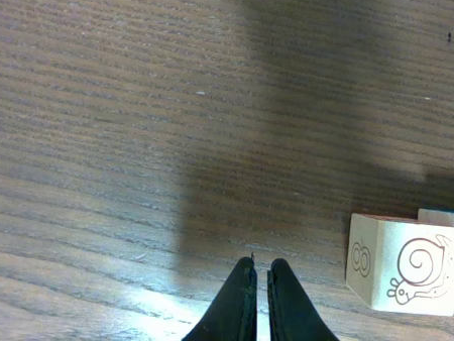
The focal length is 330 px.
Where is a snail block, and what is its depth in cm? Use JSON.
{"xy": [400, 274], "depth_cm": 11.1}
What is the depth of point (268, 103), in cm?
14.1
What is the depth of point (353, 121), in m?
0.145
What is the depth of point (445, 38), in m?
0.152
